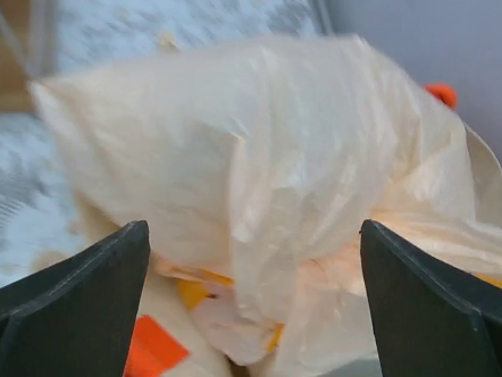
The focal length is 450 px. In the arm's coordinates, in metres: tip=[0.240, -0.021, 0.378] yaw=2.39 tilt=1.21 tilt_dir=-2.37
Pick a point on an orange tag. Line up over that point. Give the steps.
Orange tag: pixel (156, 352)
Going straight down, the gripper lands at: (239, 256)
Gap right in the image ≈ -0.040 m
Gap up in the image ≈ -0.045 m
Image right, in the arm's axes = (cos(yaw), sin(yaw)) = (cos(2.39), sin(2.39)) = (-0.731, 0.683)
Image up, in the arm's axes = (-sin(yaw), cos(yaw)) = (-0.683, -0.731)
Move = gap right * image right + gap up * image up = -0.040 * (-0.731, 0.683) + (-0.045) * (-0.683, -0.731) = (0.060, 0.006) m
New position = tip + move = (0.240, -0.021) + (0.060, 0.006) = (0.300, -0.015) m
Distance to move = sqrt(0.060^2 + 0.006^2) = 0.060 m
Lined up already (within 0.02 m)? 0.060 >= 0.02, so no
